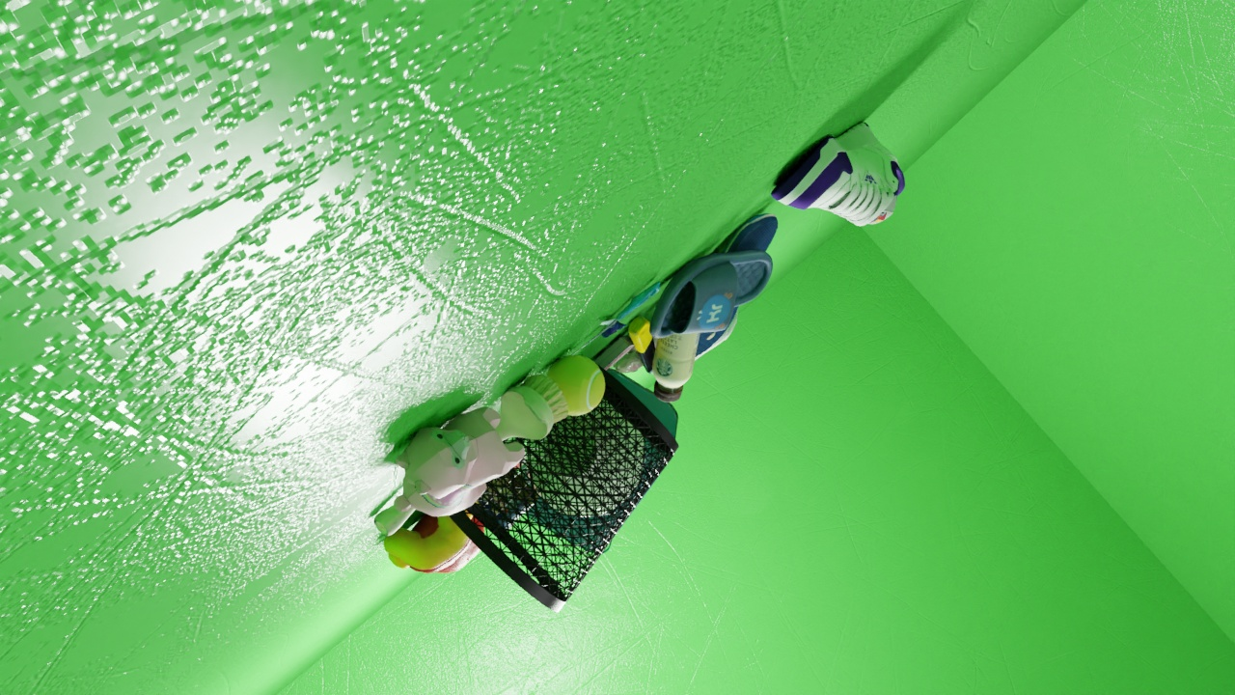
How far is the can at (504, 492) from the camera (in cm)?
124.7
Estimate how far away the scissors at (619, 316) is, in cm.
97.6
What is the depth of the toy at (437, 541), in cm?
128.6
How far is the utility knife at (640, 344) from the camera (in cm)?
120.7
